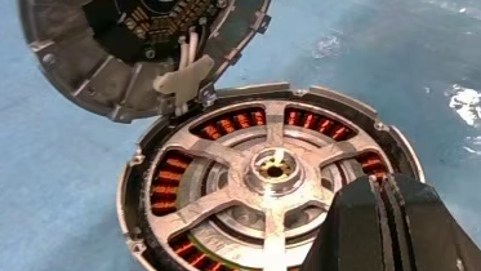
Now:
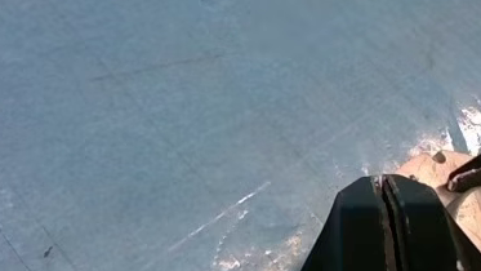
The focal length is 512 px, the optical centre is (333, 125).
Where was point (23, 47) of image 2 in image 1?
out of view
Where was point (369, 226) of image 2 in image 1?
on the gripper
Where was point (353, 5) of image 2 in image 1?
hidden
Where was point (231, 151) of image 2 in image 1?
[38, 168]
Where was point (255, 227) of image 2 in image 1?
[62, 221]
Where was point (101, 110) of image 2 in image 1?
out of view
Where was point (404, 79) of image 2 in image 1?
hidden
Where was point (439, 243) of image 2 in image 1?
on the gripper
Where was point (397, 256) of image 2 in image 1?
on the gripper
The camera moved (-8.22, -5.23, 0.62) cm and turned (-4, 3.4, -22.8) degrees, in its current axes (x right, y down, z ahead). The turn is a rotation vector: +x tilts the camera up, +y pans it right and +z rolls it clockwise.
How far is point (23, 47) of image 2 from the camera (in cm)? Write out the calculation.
In image 1: out of view, so can't triangulate
Depth by eye ≈ 16.8 cm
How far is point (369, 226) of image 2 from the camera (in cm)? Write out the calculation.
In image 1: it moves with the camera, so can't triangulate
Depth by eye ≈ 7.9 cm
